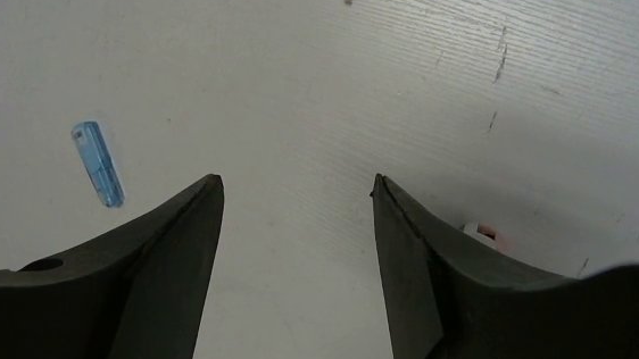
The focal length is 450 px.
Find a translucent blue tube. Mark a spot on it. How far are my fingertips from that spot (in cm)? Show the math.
Where the fingertips would meet: pixel (297, 185), depth: about 14.9 cm
Translucent blue tube: pixel (86, 135), depth: about 41.5 cm
Forward = object depth - fingertip depth = 41.5 - 14.9 = 26.6 cm
Right of the fingertips: about -20.9 cm
Down from the fingertips: about -1.7 cm
Straight-line distance = sqrt(forward^2 + right^2 + down^2) = sqrt(26.6^2 + (-20.9)^2 + (-1.7)^2) = 33.9 cm
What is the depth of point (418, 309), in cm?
8.9
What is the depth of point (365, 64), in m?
0.312
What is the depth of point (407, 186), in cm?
31.0
